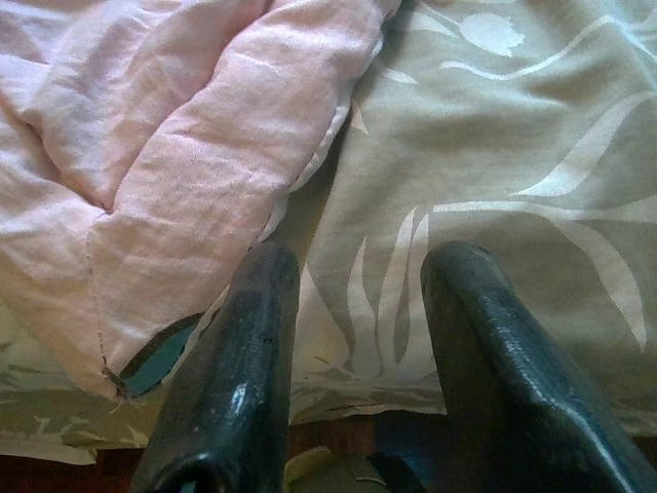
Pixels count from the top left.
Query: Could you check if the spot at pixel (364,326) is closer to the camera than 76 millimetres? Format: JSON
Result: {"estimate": false}
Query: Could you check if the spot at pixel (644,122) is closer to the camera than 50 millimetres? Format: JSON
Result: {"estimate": false}
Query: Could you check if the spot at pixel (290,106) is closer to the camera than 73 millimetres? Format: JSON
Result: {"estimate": false}
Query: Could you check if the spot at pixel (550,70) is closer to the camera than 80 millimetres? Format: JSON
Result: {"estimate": false}
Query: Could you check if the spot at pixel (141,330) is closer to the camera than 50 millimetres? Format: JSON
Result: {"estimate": false}
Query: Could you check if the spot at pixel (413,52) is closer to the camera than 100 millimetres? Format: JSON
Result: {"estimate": false}
